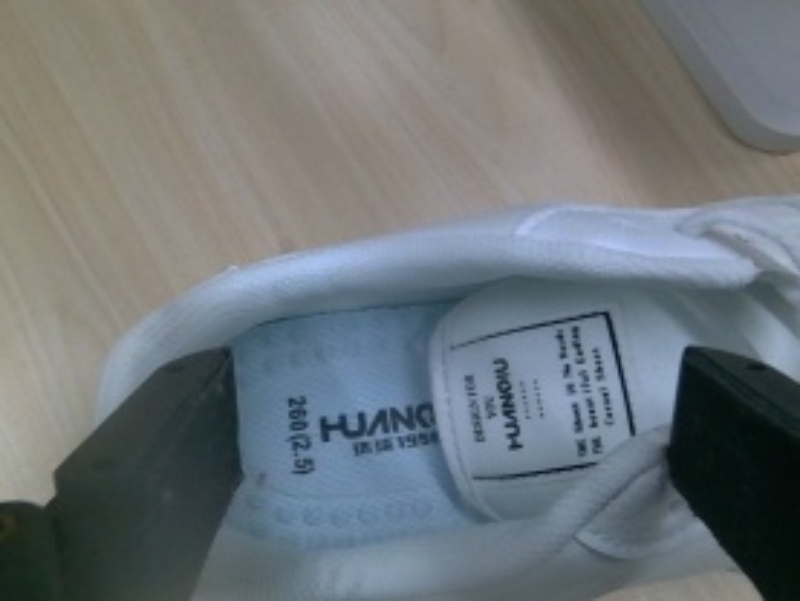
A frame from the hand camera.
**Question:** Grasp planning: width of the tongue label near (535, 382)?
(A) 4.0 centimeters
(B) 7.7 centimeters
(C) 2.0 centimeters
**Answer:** A

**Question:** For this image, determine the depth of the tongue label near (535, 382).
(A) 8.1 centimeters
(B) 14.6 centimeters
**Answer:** B

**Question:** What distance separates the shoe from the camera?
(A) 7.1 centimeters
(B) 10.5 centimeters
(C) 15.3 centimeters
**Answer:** C

